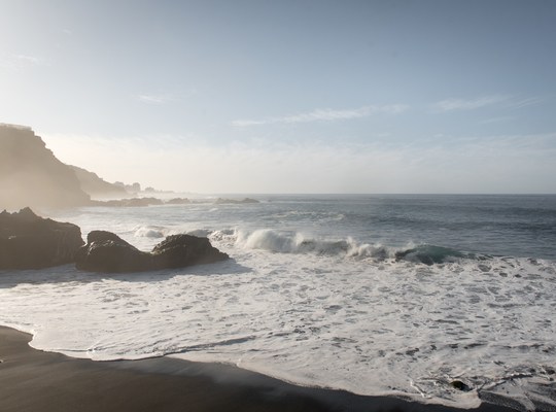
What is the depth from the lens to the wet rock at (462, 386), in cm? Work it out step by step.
Edges: (450, 382), (470, 389)
True span across the view: about 35.7 cm
Span in the image = sqrt((470 - 450)^2 + (389 - 382)^2) = 21 px
Focal length: about 330 px
Depth = focal length * true span / span in the image = 330 * 35.7 / 21 = 561.0 cm
